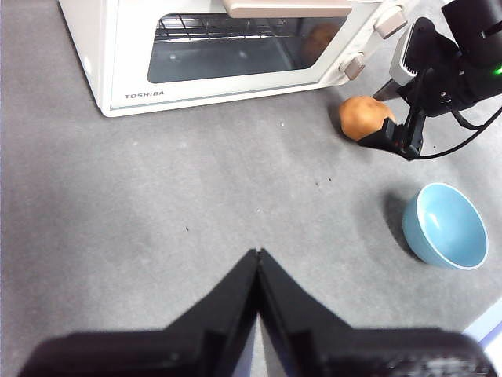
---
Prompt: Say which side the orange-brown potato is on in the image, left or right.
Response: right

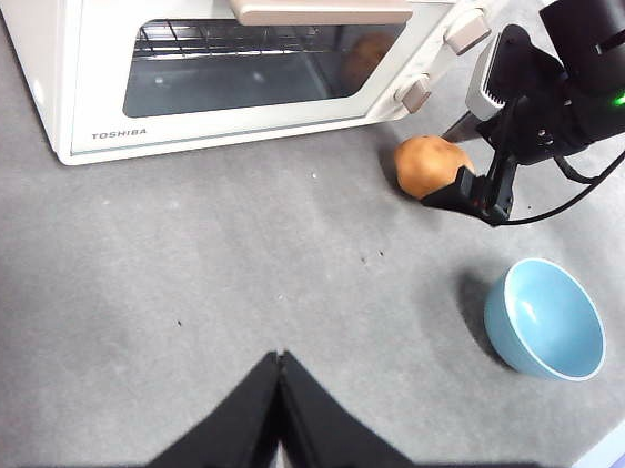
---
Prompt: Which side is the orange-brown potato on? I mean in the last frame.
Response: right

